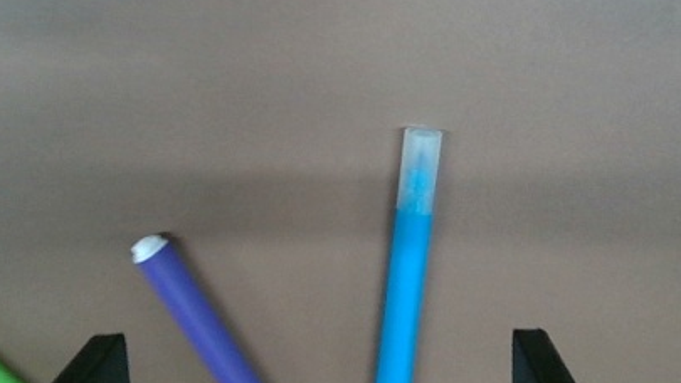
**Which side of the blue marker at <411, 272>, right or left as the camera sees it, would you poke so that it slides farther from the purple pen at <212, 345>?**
Left

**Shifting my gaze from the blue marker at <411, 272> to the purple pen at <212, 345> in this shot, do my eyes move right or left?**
Left

